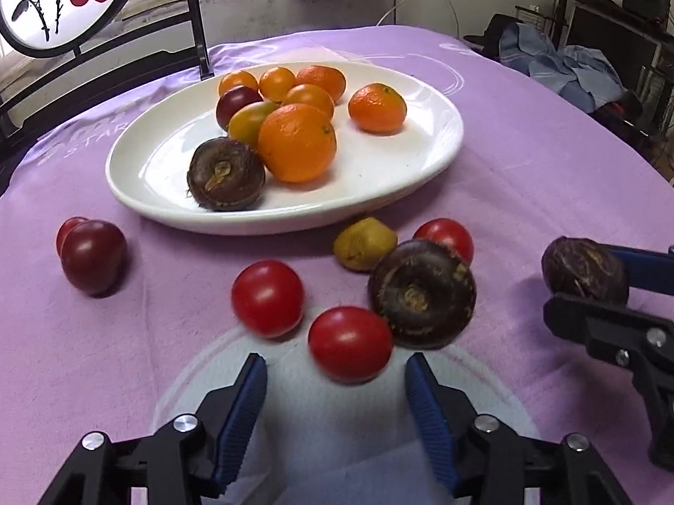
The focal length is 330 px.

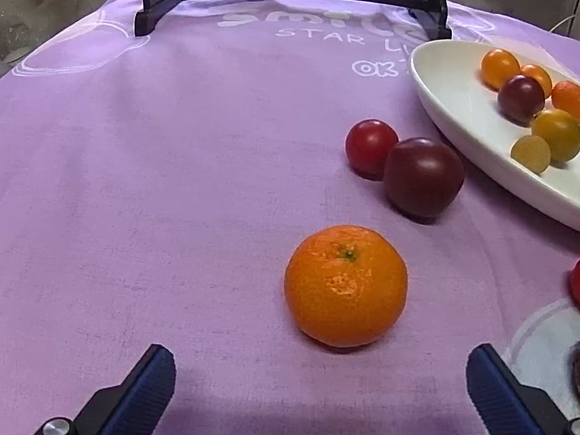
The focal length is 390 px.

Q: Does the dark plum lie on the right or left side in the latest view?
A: Right
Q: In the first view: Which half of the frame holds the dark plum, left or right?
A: Left
